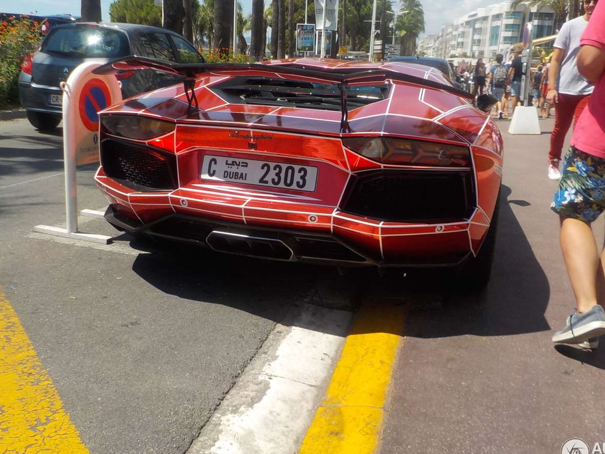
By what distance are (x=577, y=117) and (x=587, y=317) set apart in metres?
3.12

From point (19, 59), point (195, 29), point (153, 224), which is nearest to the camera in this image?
point (153, 224)

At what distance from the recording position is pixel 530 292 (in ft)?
11.3

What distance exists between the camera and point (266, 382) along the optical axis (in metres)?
2.42

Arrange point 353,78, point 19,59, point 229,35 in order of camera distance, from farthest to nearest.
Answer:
point 229,35 → point 19,59 → point 353,78

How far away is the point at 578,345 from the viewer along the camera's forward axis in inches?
108

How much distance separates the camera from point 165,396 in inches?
88.5

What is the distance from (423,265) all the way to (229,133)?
42.3 inches

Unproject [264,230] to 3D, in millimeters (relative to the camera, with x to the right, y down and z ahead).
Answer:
(-174, 17, 2740)

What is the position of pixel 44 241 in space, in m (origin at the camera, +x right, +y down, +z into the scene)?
(-1.65, 0.09, 3.85)

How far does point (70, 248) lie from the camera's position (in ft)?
12.3

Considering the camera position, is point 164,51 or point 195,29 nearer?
point 164,51

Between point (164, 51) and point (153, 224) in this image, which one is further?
point (164, 51)

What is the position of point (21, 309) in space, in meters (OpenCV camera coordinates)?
(-1.34, 0.40, 2.89)

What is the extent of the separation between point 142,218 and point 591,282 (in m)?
2.12

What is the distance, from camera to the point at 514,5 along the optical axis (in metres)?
61.3

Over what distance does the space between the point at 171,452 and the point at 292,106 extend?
5.78 ft

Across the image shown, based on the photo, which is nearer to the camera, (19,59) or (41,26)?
(19,59)

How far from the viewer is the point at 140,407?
2.17m

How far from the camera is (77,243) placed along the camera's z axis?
12.7ft

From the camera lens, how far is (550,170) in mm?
6273

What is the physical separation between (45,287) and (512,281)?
8.71 ft

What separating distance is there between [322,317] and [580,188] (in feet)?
4.50
